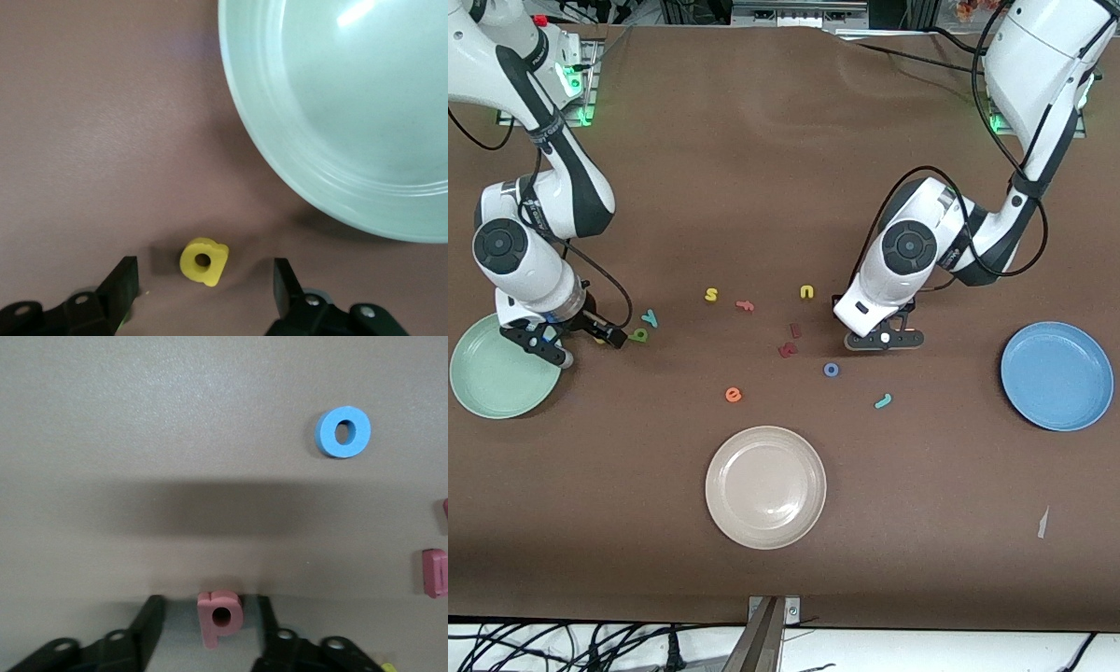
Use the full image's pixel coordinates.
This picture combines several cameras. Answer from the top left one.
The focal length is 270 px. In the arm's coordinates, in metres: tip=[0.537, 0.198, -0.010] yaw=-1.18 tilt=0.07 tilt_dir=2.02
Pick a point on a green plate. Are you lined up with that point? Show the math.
Green plate: pixel (349, 106)
Where the gripper would land: (208, 267)
Gap right in the image: about 0.075 m
Gap up in the image: about 0.093 m
Image right, in the arm's axes = (cos(yaw), sin(yaw)) = (cos(-1.18), sin(-1.18)) = (0.381, -0.925)
Image up, in the arm's axes = (-sin(yaw), cos(yaw)) = (0.925, 0.381)
Move = gap right * image right + gap up * image up = 0.075 * (0.381, -0.925) + 0.093 * (0.925, 0.381) = (0.115, -0.034) m
New position = tip + move = (0.537, 0.198) + (0.115, -0.034) = (0.652, 0.164) m
Length of the move = sqrt(0.115^2 + (-0.034)^2) = 0.120 m
Lined up (within 0.02 m)? 0.120 >= 0.02, so no
